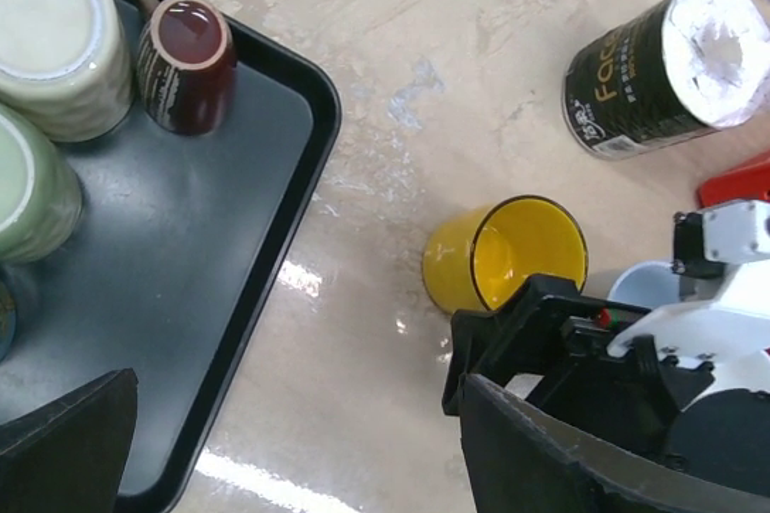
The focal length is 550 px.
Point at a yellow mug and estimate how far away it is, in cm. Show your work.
Position in the image: (535, 248)
Edge pixels: (424, 273), (582, 234)
Span in pixels = √((582 - 424)² + (273 - 234)²) = 163 px
True span ≈ 11.2 cm
Depth = focal length × true span / span in pixels = 550 × 11.2 / 163 = 37.8 cm
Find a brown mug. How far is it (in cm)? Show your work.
Position in the image: (186, 55)
Edge pixels: (138, 61), (236, 56)
Span in pixels = √((236 - 138)² + (61 - 56)²) = 98 px
True span ≈ 5.5 cm
Depth = focal length × true span / span in pixels = 550 × 5.5 / 98 = 30.9 cm
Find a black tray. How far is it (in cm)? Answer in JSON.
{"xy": [157, 286], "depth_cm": 38.1}
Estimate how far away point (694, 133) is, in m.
0.389
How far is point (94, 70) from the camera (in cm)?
29.1
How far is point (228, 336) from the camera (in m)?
0.387
